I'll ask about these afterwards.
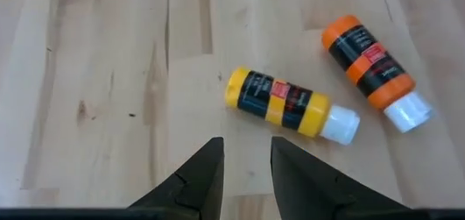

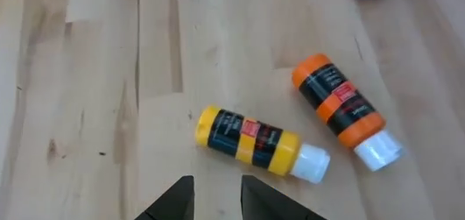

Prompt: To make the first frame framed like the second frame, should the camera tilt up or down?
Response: up

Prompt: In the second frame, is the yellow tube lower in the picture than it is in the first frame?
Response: yes

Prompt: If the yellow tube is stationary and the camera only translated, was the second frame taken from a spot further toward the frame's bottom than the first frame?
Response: no

